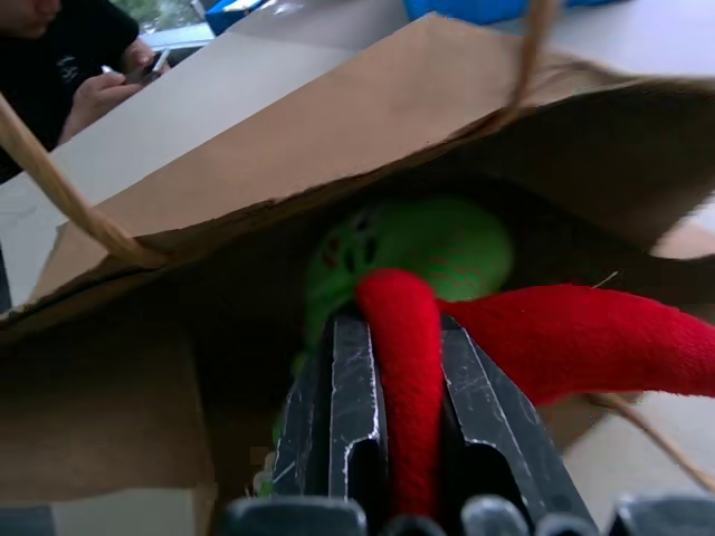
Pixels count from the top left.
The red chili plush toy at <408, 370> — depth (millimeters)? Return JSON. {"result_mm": 65}
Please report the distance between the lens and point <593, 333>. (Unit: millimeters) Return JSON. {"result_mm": 86}
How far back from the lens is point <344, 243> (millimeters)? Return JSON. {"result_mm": 153}
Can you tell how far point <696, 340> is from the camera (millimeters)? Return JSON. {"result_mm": 83}
